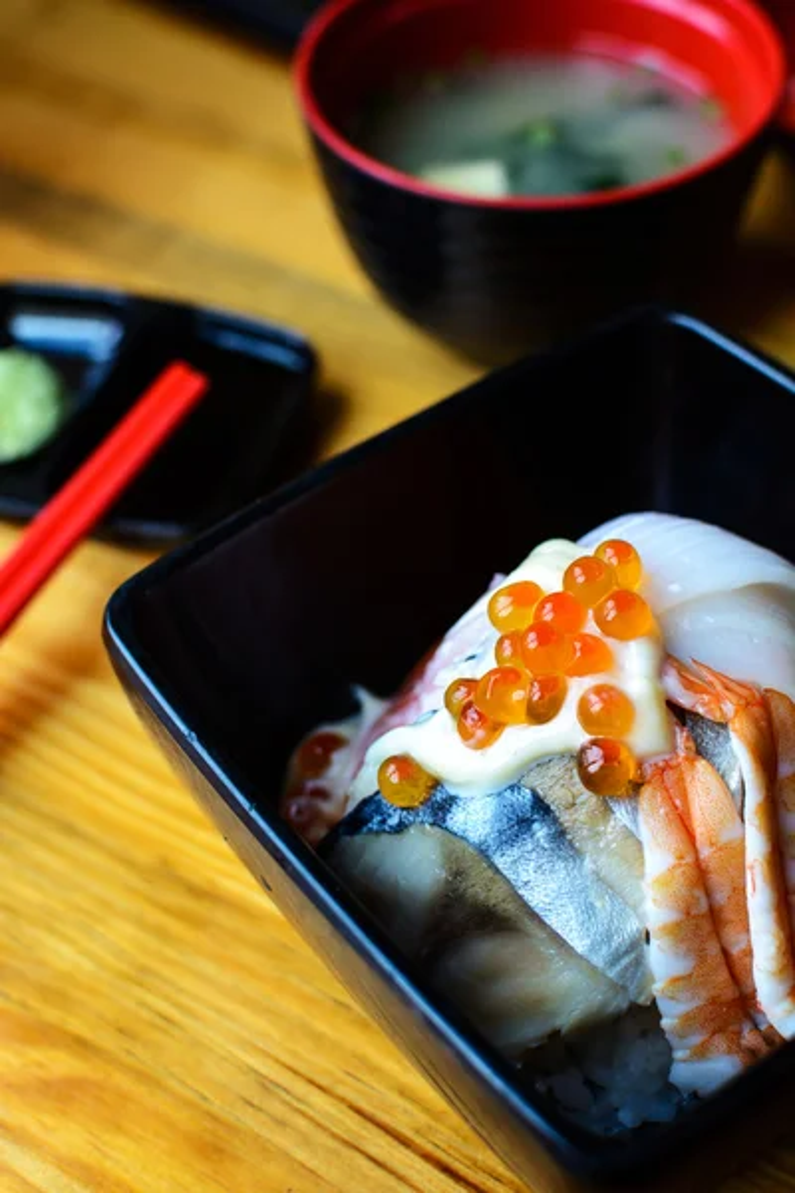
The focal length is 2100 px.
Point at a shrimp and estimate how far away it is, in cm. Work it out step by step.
Pixel: (690, 951)
Edge pixels: (650, 768), (718, 1086)
Span in pixels = sqrt((718 - 650)^2 + (1086 - 768)^2) = 325 px
Actual span: about 4.9 cm
Distance = focal length * actual span / span in pixels = 2100 * 4.9 / 325 = 31.7 cm
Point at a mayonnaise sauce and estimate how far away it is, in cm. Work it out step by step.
Pixel: (525, 738)
Edge pixels: (350, 794), (660, 639)
Span in pixels = sqrt((660 - 350)^2 + (794 - 639)^2) = 347 px
Actual span: about 5.3 cm
Distance = focal length * actual span / span in pixels = 2100 * 5.3 / 347 = 32.1 cm
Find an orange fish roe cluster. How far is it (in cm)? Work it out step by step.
Pixel: (561, 659)
Edge pixels: (539, 724), (609, 539)
Span in pixels = sqrt((609 - 539)^2 + (724 - 539)^2) = 198 px
Actual span: about 3.0 cm
Distance = focal length * actual span / span in pixels = 2100 * 3.0 / 198 = 31.8 cm
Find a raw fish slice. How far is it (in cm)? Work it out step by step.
Pixel: (529, 869)
Edge pixels: (370, 798), (644, 945)
Span in pixels = sqrt((644 - 370)^2 + (945 - 798)^2) = 311 px
Actual span: about 4.8 cm
Distance = focal length * actual span / span in pixels = 2100 * 4.8 / 311 = 32.4 cm
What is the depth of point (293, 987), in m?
0.368
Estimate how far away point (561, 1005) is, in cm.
32.7
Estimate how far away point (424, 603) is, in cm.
40.1
